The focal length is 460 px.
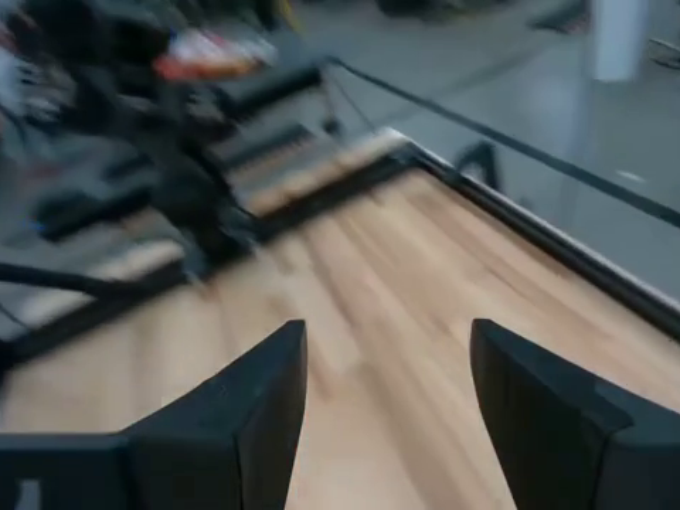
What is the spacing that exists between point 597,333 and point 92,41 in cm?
57.7

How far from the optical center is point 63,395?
2.062ft

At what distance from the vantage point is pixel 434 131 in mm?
2836

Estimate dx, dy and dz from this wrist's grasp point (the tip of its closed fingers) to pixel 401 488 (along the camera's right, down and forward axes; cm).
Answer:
(4.2, 18.5, 29.1)

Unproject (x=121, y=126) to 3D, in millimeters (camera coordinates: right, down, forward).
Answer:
(-198, -116, 420)

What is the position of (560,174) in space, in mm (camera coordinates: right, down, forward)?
(1026, -372, 2108)

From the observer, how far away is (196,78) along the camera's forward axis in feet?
1.55

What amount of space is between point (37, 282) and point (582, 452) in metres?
0.75

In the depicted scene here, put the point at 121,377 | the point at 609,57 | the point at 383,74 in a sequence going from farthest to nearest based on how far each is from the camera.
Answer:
the point at 383,74
the point at 609,57
the point at 121,377

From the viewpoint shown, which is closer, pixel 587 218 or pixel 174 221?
pixel 174 221

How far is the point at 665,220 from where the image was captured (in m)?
1.69

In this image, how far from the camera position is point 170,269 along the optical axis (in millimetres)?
763

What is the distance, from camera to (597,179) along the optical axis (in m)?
2.00

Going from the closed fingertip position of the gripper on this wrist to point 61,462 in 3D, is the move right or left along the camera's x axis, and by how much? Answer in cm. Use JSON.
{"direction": "left", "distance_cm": 3.4}

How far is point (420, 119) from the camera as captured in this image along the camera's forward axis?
3.03 meters

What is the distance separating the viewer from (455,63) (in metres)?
3.51

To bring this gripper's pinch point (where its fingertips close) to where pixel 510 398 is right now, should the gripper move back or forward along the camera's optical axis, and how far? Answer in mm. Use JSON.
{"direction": "back", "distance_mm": 24}

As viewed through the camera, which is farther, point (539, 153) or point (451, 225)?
point (539, 153)

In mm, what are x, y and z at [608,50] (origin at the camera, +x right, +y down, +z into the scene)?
(1504, -1145, 2521)

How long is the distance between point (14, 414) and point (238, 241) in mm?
385

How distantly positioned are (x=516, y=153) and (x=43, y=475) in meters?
2.57

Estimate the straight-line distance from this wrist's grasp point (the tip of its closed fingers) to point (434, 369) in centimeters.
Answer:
39.8

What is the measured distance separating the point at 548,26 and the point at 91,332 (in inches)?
158.16

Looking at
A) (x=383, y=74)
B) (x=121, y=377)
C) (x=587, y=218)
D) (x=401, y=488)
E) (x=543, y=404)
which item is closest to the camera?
(x=543, y=404)

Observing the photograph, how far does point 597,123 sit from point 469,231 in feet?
7.06

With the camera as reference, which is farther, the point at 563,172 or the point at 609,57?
the point at 609,57

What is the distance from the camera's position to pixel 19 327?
2.515 feet
